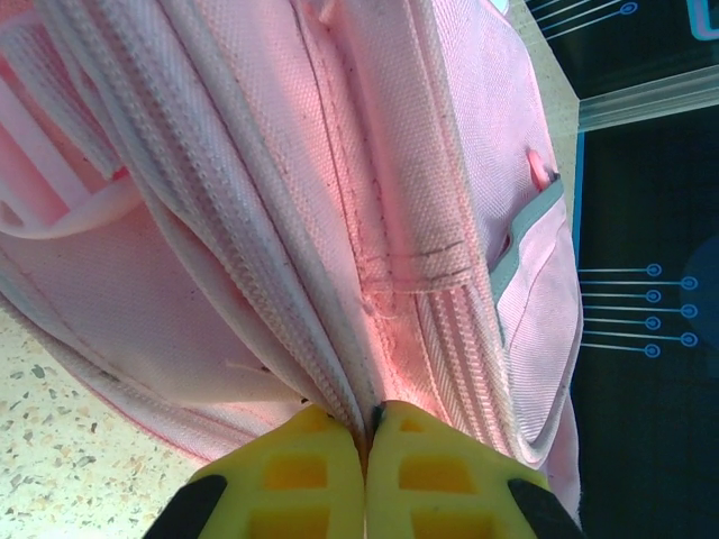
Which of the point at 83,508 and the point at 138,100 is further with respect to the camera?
the point at 83,508

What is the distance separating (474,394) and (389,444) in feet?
0.128

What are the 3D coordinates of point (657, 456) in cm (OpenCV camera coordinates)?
(37.3, 23.5, 54.1)

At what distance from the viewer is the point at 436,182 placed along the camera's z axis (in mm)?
88

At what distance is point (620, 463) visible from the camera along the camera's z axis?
563mm

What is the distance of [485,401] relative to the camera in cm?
10.5

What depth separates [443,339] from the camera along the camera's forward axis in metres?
0.098

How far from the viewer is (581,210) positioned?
2.232ft

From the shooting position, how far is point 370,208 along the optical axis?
3.72 inches

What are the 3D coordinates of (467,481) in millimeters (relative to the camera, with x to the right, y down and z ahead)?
(16, 31, 64)

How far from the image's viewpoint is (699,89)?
591 millimetres

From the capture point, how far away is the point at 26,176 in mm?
92

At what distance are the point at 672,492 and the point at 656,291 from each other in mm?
249

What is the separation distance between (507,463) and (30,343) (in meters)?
0.162

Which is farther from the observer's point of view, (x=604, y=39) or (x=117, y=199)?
(x=604, y=39)

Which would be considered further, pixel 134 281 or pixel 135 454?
pixel 135 454

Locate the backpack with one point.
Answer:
[337,168]

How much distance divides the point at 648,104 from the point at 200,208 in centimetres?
75.2
